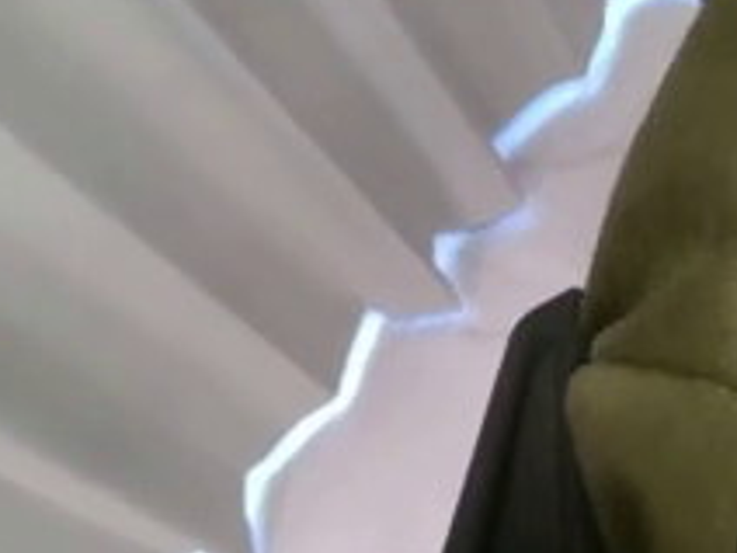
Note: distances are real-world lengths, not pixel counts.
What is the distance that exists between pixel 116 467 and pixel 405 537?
0.339 meters

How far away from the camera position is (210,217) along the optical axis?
129.5cm

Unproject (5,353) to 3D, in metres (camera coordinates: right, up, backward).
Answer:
(-0.359, -0.080, -1.185)

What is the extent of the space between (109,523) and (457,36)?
0.719 metres

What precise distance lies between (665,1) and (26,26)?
89.8 cm

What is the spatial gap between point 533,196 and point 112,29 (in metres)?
0.615

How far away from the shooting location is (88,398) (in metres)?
1.266

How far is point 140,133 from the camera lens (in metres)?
1.205

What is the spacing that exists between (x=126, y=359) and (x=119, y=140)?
0.826ft

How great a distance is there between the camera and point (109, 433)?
129.3 cm

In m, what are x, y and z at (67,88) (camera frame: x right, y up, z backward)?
(-0.281, 0.177, -1.137)

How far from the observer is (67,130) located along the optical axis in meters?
1.147

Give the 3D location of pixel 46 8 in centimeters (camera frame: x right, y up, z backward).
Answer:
(-28.9, 24.3, -110.0)

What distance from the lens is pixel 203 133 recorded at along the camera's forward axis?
1249 millimetres

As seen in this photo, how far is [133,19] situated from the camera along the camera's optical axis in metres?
1.141

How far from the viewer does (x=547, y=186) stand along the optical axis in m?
1.518

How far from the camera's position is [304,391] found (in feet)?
4.774

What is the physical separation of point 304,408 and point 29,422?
371 mm
